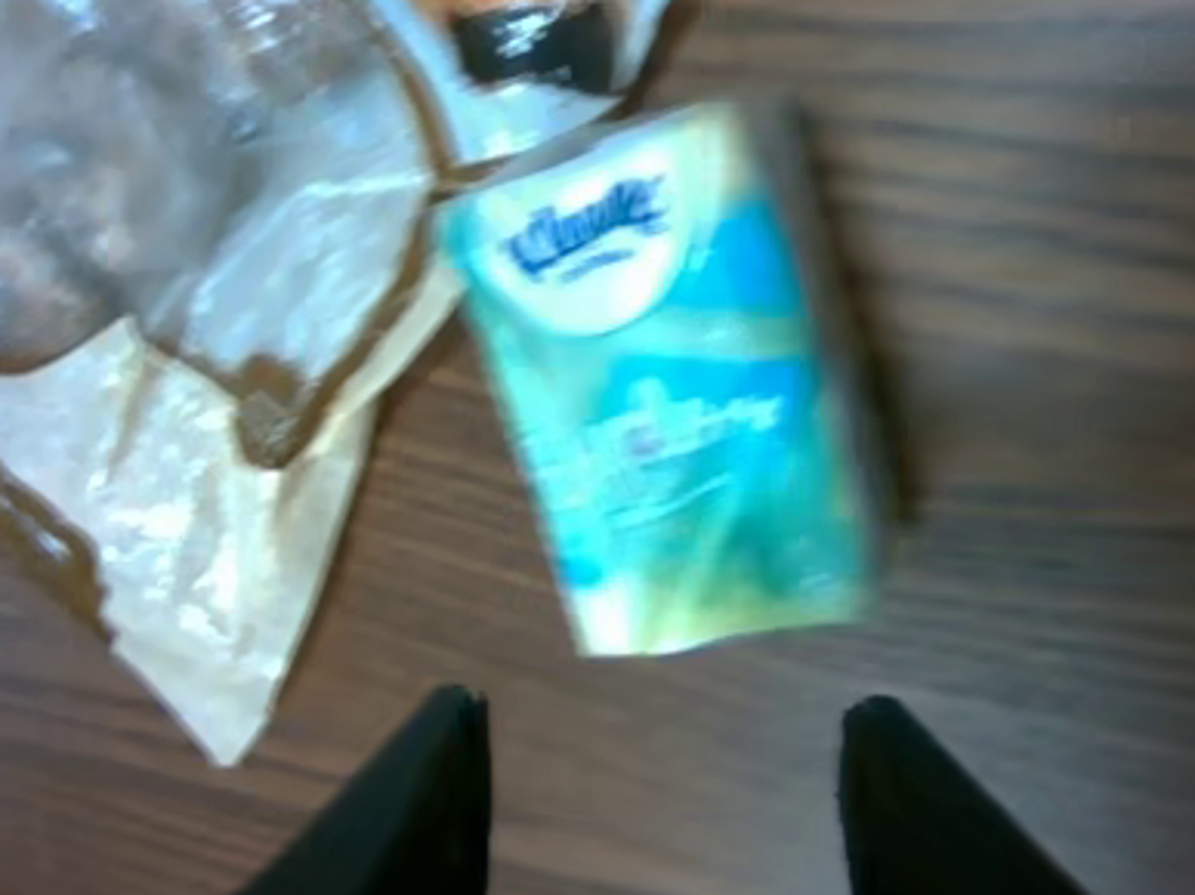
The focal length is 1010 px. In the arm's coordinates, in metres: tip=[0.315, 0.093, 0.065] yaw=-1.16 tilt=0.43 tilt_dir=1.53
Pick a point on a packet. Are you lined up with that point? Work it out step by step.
Packet: pixel (634, 254)
Where the gripper would land: (822, 558)
Gap right in the picture ≈ -0.029 m
Gap up in the picture ≈ 0.040 m
Picture right, in the arm's axes = (cos(yaw), sin(yaw)) = (cos(-1.16), sin(-1.16)) = (0.399, -0.917)
Picture up, in the arm's axes = (-sin(yaw), cos(yaw)) = (0.917, 0.399)
Move = gap right × picture right + gap up × picture up = -0.029 × (0.399, -0.917) + 0.040 × (0.917, 0.399) = (0.025, 0.043) m
Target = tip + move = (0.315, 0.093) + (0.025, 0.043) = (0.340, 0.136) m
Distance to move = √(0.025² + 0.043²) = 0.050 m
Lined up (within 0.02 m)? 0.050 ≥ 0.02, so no
